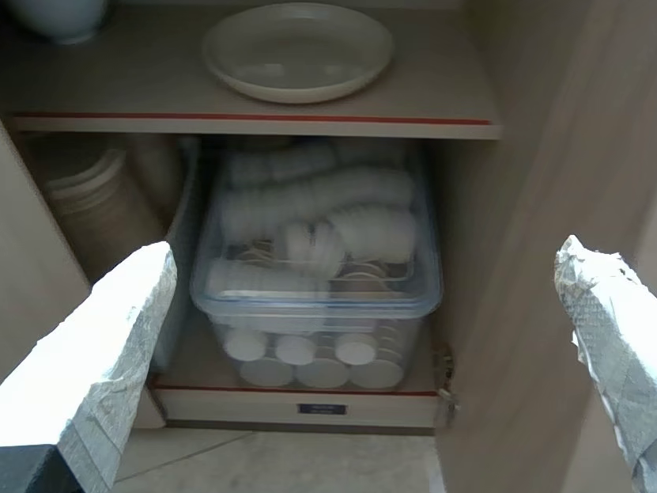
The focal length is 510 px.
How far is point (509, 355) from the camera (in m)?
0.470
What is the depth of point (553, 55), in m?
0.361
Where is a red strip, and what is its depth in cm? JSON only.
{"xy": [126, 115], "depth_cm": 50.0}
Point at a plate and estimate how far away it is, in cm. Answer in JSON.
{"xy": [298, 52], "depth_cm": 59.2}
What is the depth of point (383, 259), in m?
0.737
